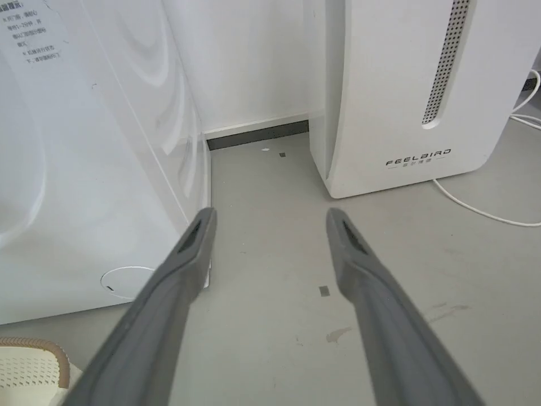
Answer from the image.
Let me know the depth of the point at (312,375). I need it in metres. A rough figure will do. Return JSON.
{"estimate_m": 0.44}
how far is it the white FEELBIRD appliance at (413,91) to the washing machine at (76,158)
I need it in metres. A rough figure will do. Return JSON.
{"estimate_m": 0.52}
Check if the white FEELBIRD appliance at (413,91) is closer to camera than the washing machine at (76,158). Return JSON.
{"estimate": false}
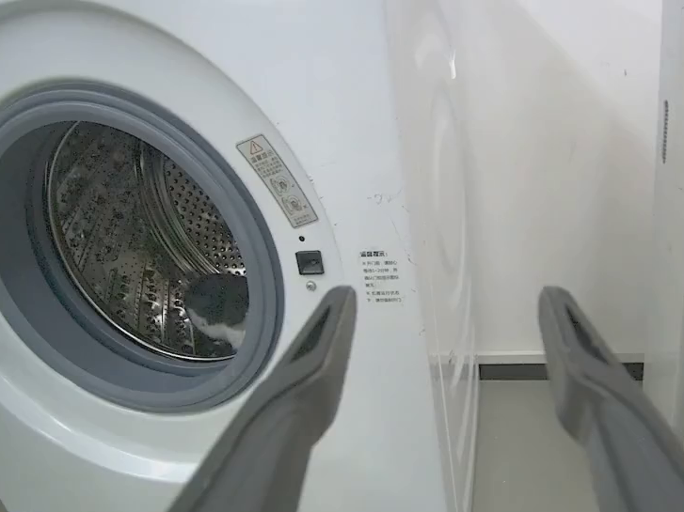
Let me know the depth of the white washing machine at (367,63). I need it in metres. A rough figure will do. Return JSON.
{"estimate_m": 0.33}
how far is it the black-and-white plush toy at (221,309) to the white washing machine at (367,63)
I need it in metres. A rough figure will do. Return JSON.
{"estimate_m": 0.42}
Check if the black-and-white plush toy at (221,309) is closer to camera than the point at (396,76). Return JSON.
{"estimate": false}
